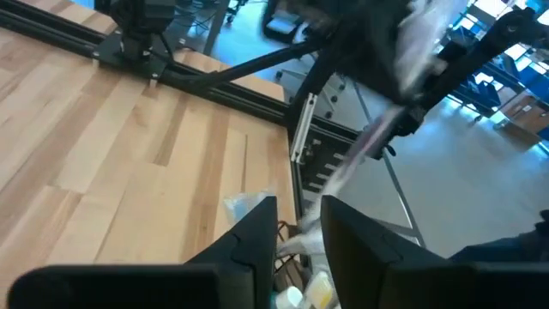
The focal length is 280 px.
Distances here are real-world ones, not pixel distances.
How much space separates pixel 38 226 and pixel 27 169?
85 mm

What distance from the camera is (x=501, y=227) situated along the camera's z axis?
2.60 m

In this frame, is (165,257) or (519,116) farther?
(519,116)

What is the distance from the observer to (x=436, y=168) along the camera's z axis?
2869mm

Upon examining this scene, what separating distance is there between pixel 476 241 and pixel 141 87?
8.843 ft

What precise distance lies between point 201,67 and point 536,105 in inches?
218.37

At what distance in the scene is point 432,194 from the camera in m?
2.48

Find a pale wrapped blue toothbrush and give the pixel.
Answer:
(299, 245)

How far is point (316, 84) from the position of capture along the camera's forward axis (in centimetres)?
59.9

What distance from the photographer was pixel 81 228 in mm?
333

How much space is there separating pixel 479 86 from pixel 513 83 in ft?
1.50

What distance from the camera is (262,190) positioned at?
504 mm

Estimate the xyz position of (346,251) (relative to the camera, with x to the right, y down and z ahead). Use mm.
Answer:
(20, 27, 78)

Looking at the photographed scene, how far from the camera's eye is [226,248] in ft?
0.21

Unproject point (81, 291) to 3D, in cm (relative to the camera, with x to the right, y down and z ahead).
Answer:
(-2.5, 1.7, 3.5)

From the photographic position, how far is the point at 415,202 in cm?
226.9

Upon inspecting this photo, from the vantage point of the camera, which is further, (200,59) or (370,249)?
(200,59)

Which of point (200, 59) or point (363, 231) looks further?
point (200, 59)
